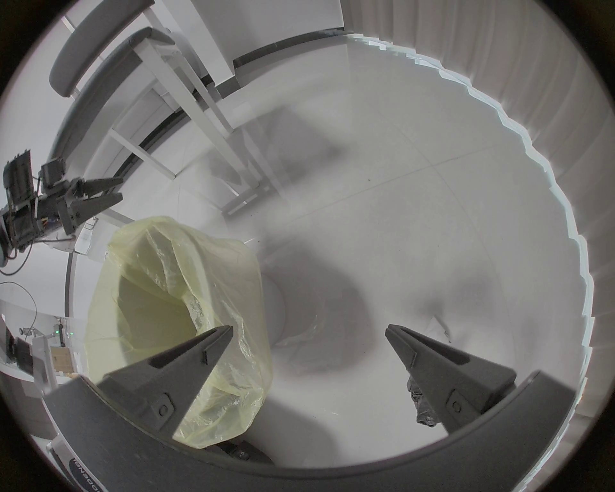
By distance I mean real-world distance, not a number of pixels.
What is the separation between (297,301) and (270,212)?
0.225 m

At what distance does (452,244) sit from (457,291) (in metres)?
0.101

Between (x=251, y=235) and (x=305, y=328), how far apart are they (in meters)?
0.252

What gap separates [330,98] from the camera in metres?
0.511

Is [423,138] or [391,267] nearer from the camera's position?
[391,267]

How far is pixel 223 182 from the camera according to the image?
0.493 m

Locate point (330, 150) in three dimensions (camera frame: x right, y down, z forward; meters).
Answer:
(0.066, -0.269, 0.428)

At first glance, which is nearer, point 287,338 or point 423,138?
point 287,338

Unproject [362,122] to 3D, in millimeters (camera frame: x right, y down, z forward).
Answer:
(173, -387, 437)

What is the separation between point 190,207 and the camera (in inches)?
19.83

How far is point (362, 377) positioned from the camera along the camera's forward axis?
0.879 feet

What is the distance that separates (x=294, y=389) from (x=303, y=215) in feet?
1.286

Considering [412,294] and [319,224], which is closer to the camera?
[412,294]

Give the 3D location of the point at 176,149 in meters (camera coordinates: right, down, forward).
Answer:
(-0.716, -0.529, 0.690)

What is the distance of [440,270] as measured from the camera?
0.286m

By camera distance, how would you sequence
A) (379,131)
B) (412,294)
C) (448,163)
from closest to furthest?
(412,294)
(448,163)
(379,131)

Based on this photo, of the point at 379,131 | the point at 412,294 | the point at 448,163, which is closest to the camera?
the point at 412,294

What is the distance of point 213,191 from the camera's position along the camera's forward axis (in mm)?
493

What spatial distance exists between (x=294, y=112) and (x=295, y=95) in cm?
15.6

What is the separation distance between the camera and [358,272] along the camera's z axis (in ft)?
1.075

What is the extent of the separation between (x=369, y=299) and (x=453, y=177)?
385 mm

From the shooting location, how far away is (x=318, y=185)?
0.403m

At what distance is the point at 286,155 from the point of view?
0.458 meters
